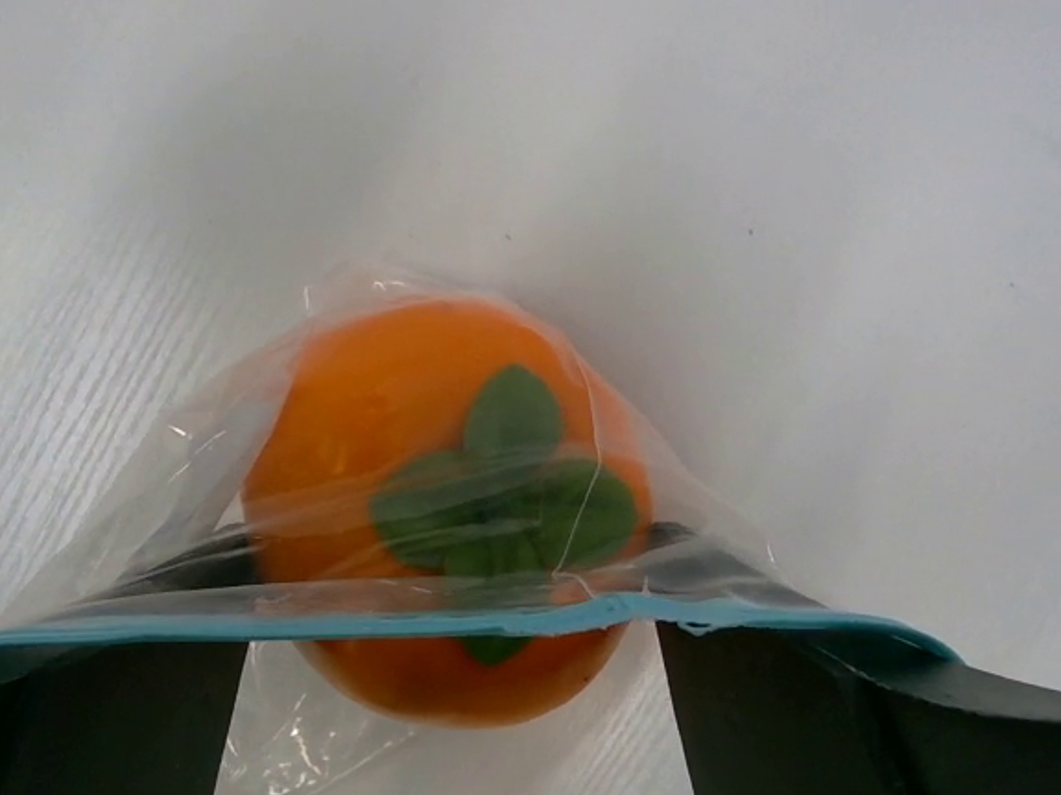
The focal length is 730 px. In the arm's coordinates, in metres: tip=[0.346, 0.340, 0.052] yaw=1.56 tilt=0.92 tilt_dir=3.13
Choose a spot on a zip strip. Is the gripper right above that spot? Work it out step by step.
Zip strip: at (434, 618)
Where the gripper would land: (452, 539)
Gap right in the picture ≈ -0.003 m
Gap up in the picture ≈ -0.009 m
Picture right, in the arm's axes = (cos(yaw), sin(yaw)) = (cos(1.56), sin(1.56)) = (0.011, 1.000)
Picture up, in the arm's axes = (-sin(yaw), cos(yaw)) = (-1.000, 0.011)
Move = gap right * picture right + gap up * picture up = -0.003 * (0.011, 1.000) + (-0.009) * (-1.000, 0.011) = (0.009, -0.003) m
Goal = tip + move = (0.346, 0.340) + (0.009, -0.003) = (0.355, 0.337) m
Length of the move = sqrt(0.009^2 + (-0.003)^2) = 0.009 m
Lined up (within 0.02 m)? 0.009 < 0.02, so yes
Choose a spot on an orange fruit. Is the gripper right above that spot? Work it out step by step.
Orange fruit: at (379, 417)
Where the gripper would land: (452, 539)
Gap right in the picture ≈ -0.012 m
Gap up in the picture ≈ 0.023 m
Picture right, in the arm's axes = (cos(yaw), sin(yaw)) = (cos(1.56), sin(1.56)) = (0.011, 1.000)
Picture up, in the arm's axes = (-sin(yaw), cos(yaw)) = (-1.000, 0.011)
Move = gap right * picture right + gap up * picture up = -0.012 * (0.011, 1.000) + 0.023 * (-1.000, 0.011) = (-0.023, -0.012) m
Goal = tip + move = (0.346, 0.340) + (-0.023, -0.012) = (0.323, 0.328) m
Length of the move = sqrt((-0.023)^2 + (-0.012)^2) = 0.026 m
Lined up (within 0.02 m)? 0.026 >= 0.02, so no
